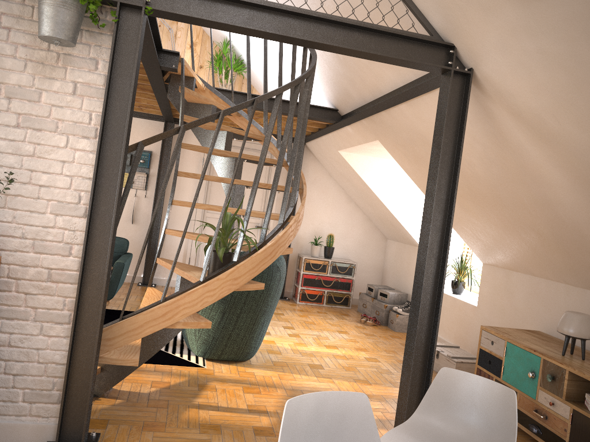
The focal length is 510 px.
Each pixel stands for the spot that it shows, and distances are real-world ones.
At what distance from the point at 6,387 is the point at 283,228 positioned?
5190 millimetres

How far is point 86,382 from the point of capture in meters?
2.70

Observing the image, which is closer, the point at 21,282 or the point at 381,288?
the point at 21,282

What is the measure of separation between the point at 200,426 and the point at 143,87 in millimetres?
3500

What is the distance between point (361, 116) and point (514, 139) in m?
1.83

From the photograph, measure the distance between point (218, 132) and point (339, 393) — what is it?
189cm

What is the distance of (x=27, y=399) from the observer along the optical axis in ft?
8.81

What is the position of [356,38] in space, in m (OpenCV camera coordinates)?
(0.36, -0.93, 2.96)

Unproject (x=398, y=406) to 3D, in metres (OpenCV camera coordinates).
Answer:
(0.63, 1.26, 3.11)

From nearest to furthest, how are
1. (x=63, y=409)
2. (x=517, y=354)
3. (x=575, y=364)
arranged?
1. (x=63, y=409)
2. (x=575, y=364)
3. (x=517, y=354)

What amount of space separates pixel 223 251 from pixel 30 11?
1.70m

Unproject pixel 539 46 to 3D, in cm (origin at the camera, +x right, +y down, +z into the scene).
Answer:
(120, -75, 251)

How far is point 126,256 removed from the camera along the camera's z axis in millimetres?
5739

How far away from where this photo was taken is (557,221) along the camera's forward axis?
359 centimetres

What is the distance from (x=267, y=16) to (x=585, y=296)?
323 cm

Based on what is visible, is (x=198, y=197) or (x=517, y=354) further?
(x=198, y=197)

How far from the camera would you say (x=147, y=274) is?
7.28 meters

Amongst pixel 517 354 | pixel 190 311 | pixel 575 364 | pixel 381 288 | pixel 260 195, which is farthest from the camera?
pixel 260 195

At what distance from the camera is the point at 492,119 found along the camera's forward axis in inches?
129

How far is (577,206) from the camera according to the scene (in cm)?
326

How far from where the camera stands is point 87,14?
2.71m

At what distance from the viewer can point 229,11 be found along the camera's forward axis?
2817 millimetres

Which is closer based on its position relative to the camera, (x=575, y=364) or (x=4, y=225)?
(x=4, y=225)
